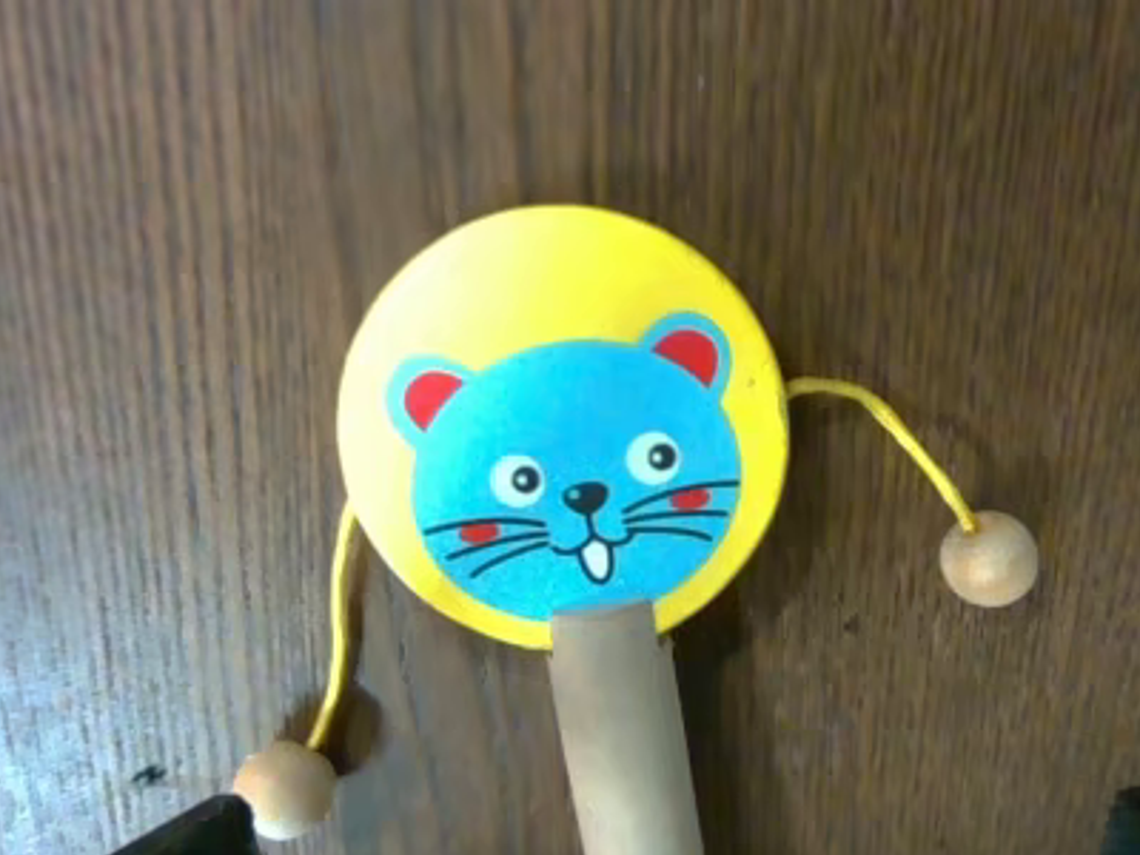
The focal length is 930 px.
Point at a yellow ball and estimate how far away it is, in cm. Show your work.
Location: (990, 557)
Edges: (941, 558), (1038, 558)
Span in pixels = 1038 - 941 = 97 px
Actual span ≈ 1.2 cm
Distance = focal length · actual span / span in pixels = 930 · 1.2 / 97 = 11.5 cm
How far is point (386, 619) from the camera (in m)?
0.118
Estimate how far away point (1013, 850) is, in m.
0.138
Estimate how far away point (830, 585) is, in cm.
12.2
